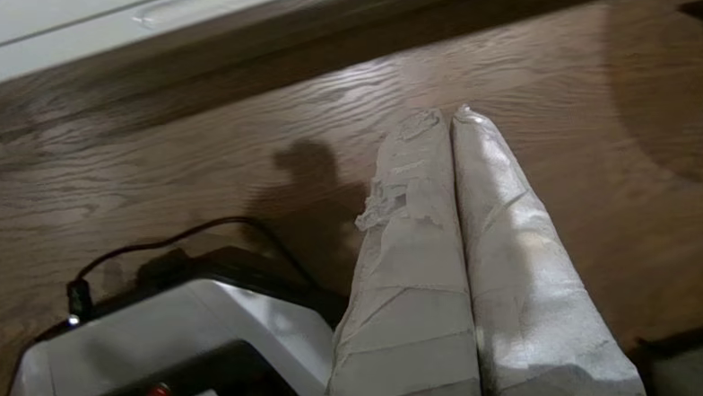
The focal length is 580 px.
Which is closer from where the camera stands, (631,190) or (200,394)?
(200,394)

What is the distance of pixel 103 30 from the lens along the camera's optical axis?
12.80 inches

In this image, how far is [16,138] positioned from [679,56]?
110.9 centimetres

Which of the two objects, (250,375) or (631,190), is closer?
(250,375)

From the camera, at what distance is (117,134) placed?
3.059 feet

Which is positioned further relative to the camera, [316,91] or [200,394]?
[316,91]

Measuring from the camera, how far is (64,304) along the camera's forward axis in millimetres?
979

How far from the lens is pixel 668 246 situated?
1.017 metres

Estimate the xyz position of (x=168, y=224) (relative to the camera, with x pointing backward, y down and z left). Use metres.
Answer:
(-0.964, 0.041, 0.296)

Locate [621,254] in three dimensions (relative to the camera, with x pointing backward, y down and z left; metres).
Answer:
(-1.015, 0.104, -0.493)

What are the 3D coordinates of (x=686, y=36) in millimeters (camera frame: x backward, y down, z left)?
(-947, -284, -590)

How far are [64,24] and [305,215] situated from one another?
0.664 m

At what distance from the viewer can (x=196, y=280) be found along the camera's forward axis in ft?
2.353

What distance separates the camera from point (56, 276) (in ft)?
3.190

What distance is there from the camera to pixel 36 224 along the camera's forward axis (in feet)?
3.133

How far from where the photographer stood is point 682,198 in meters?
1.002

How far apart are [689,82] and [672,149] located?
0.403 feet

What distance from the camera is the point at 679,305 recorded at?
3.406ft

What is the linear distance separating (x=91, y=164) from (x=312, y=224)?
361 mm

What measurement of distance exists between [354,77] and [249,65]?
0.168 meters
